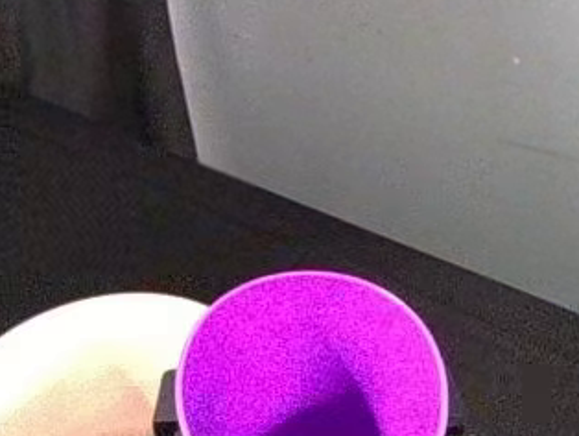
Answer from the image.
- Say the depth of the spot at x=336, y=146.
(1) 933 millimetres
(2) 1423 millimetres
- (1) 933 millimetres
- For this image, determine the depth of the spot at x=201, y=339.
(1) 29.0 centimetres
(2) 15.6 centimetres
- (2) 15.6 centimetres
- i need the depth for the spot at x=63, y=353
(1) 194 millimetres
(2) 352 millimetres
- (2) 352 millimetres
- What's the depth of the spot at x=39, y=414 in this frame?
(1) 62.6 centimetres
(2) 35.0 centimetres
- (2) 35.0 centimetres
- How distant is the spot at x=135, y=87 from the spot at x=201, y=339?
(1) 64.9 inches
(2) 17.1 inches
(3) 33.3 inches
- (3) 33.3 inches
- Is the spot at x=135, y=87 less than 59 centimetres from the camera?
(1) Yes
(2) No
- (2) No
